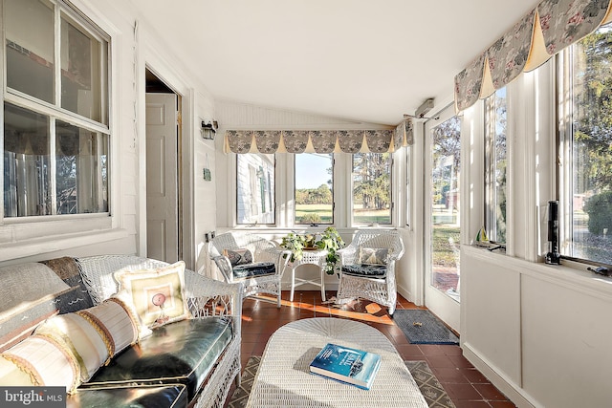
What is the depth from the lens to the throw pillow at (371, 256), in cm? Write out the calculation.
Opposite edges: (358, 255), (388, 256)
Real size across the line of sight ≈ 35.0 cm
Size in the image = √((388 − 358)² + (256 − 255)²) = 30 px
Focal length ≈ 300 px
Depth = focal length × real size / size in the image = 300 × 35.0 / 30 = 350.0 cm
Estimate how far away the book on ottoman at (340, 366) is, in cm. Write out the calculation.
Opposite edges: (316, 355), (376, 373)
Real size across the line of sight ≈ 29.5 cm
Size in the image = √((376 − 316)² + (373 − 355)²) = 63 px
Depth = focal length × real size / size in the image = 300 × 29.5 / 63 = 140.5 cm
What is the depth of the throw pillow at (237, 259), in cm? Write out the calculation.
Opposite edges: (222, 254), (251, 253)
Real size across the line of sight ≈ 33.5 cm
Size in the image = √((251 − 222)² + (254 − 253)²) = 29 px
Depth = focal length × real size / size in the image = 300 × 33.5 / 29 = 346.6 cm
